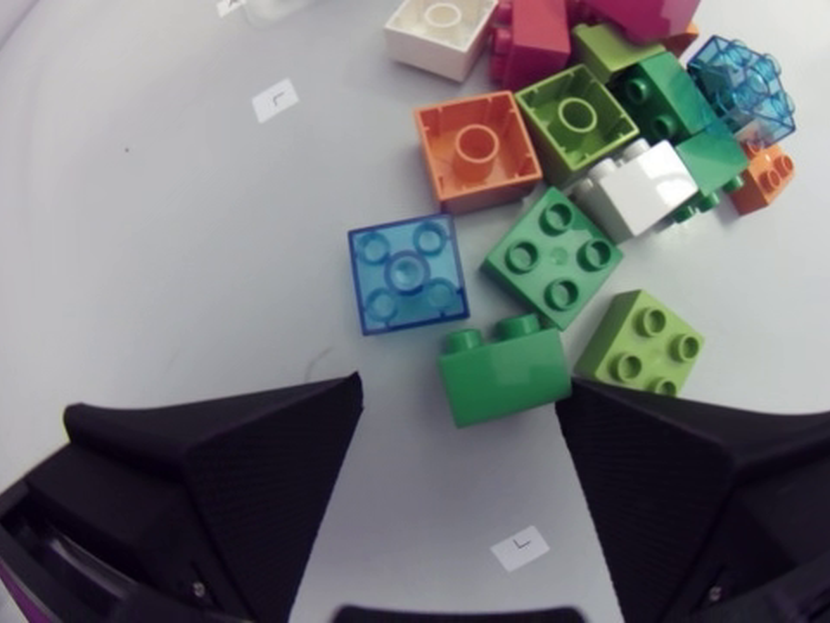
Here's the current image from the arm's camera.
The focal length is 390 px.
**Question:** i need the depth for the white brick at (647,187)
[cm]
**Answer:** 10.3

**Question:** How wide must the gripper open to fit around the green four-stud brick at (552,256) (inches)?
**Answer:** 1.3

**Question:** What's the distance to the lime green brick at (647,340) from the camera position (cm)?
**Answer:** 11.2

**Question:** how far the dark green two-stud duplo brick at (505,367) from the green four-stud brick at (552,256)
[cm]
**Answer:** 3.6

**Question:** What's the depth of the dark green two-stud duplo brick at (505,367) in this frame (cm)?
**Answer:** 9.8

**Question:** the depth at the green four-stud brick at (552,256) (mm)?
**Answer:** 112

